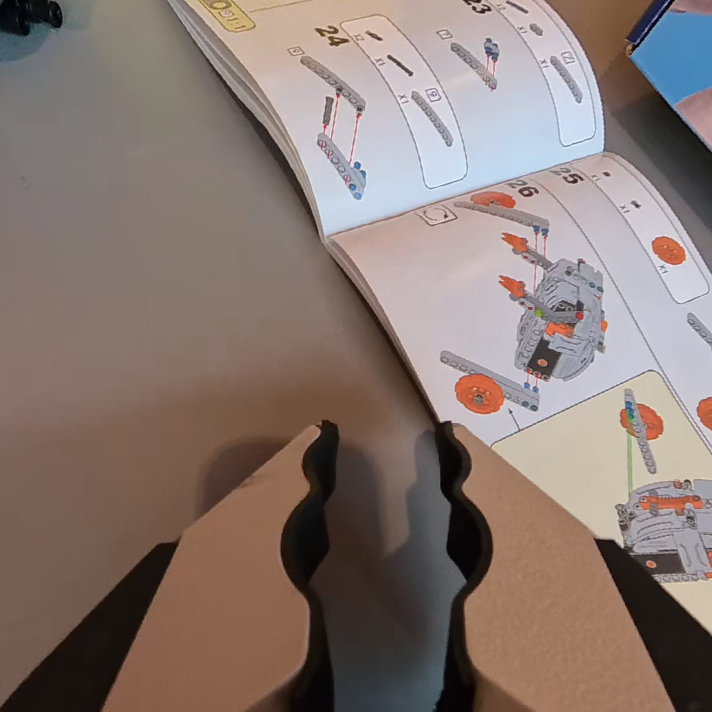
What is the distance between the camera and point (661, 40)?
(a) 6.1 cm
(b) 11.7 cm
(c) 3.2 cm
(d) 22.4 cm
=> (d) 22.4 cm
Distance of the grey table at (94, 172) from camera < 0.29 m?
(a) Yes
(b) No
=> (a) Yes
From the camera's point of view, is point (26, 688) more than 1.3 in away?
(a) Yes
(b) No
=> (a) Yes
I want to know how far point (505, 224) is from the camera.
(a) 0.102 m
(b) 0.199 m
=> (b) 0.199 m
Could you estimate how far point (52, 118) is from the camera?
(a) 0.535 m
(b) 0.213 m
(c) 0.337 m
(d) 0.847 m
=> (b) 0.213 m
